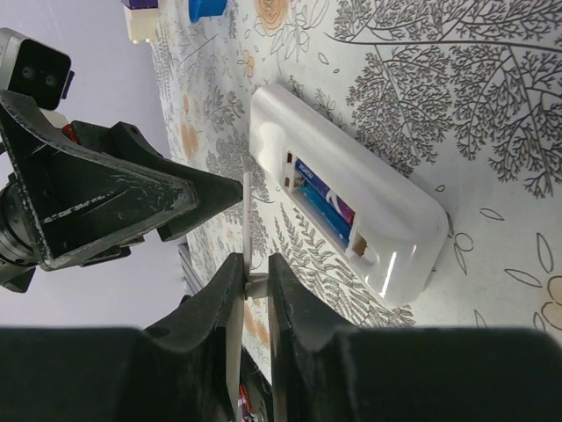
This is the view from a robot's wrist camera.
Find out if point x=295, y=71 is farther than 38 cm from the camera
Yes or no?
No
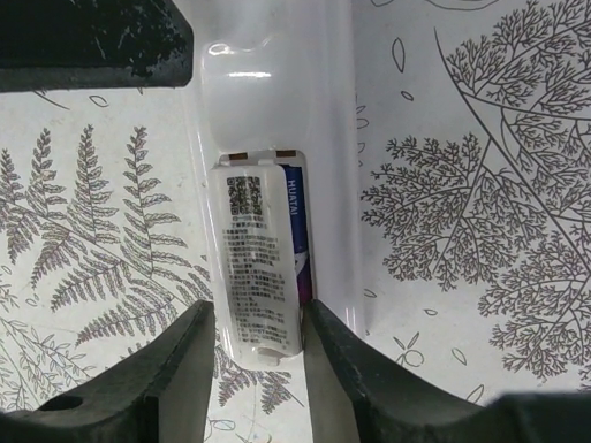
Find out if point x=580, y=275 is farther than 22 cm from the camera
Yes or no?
No
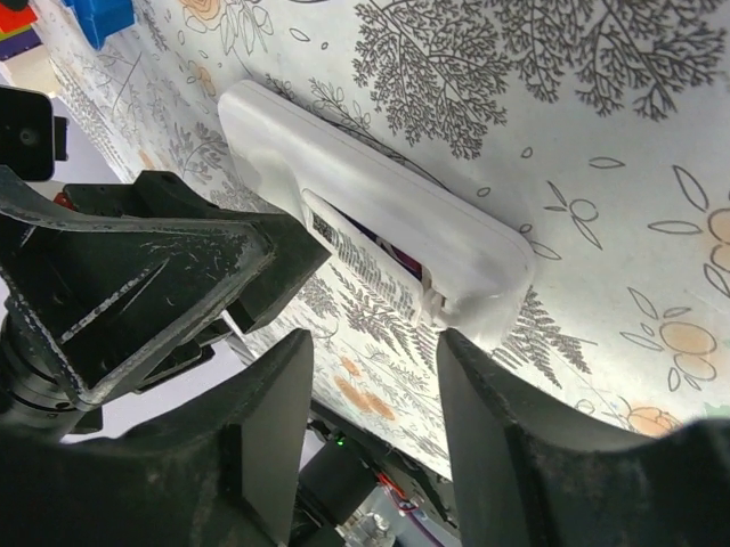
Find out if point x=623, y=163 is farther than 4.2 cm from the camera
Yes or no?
Yes
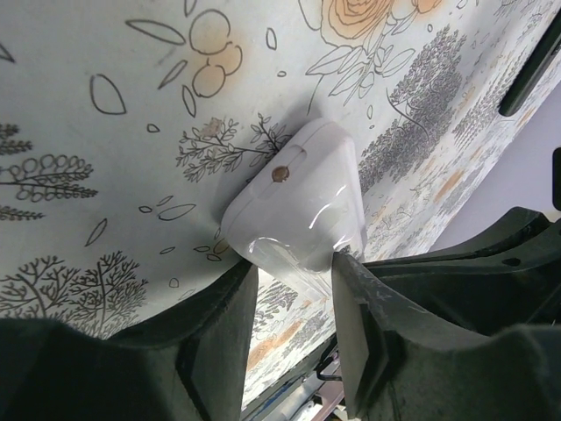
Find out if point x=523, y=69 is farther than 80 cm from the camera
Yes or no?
No
